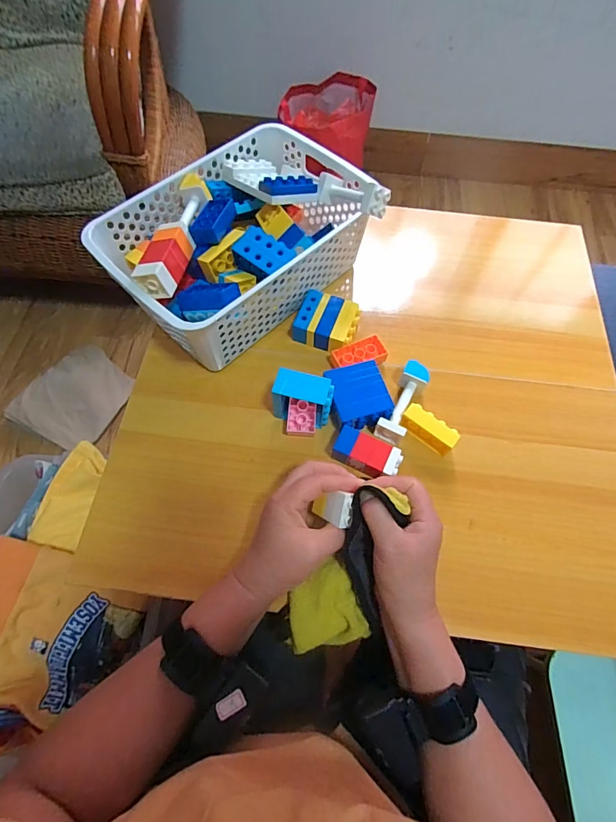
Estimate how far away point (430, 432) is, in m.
0.45
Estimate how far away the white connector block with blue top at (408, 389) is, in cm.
48.7
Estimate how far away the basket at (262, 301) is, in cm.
52.0
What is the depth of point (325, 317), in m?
0.51
